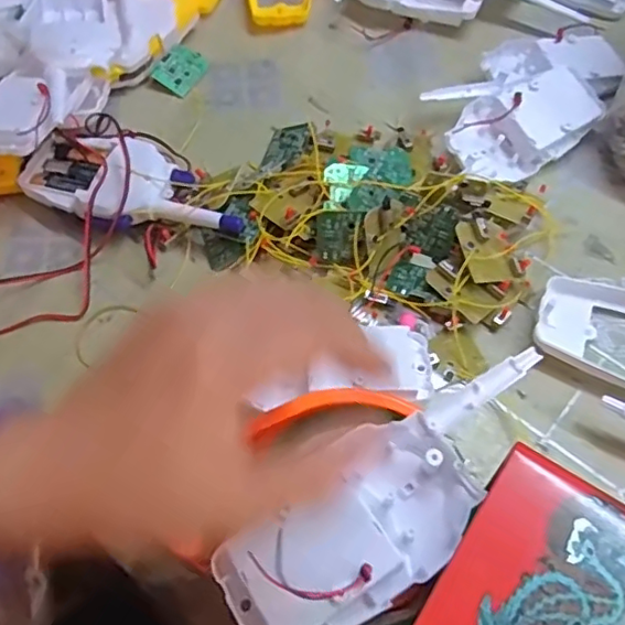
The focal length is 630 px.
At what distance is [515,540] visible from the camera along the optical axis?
0.784 feet

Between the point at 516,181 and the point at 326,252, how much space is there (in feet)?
0.479

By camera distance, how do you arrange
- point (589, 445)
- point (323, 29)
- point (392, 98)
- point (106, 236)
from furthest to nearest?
1. point (323, 29)
2. point (392, 98)
3. point (106, 236)
4. point (589, 445)

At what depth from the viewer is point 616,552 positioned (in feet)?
0.770

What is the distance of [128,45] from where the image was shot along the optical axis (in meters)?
0.471

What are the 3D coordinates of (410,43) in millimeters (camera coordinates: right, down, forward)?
(80, -219, 504)

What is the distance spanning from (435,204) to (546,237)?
7.7cm

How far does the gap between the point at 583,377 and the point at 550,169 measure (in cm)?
15.7

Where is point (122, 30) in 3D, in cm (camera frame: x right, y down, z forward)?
(-14.6, -21.8, 46.9)

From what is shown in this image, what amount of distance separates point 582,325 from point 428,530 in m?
0.174

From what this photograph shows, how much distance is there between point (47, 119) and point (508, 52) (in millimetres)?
345

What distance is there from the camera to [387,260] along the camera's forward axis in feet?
1.329

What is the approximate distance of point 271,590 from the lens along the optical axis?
0.246m

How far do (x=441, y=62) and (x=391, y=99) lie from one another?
56 mm

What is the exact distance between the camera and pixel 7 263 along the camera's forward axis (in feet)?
1.393

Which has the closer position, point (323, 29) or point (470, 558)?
point (470, 558)

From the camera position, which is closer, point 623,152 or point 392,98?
point 623,152

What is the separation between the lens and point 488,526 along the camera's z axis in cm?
24.3

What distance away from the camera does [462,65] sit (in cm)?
49.1

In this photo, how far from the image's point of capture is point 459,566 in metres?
0.236

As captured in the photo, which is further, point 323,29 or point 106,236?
point 323,29

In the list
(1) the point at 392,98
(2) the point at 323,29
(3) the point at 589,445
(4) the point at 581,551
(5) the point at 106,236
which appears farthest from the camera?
(2) the point at 323,29

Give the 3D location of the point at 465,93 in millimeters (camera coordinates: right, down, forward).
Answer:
(110, -158, 450)
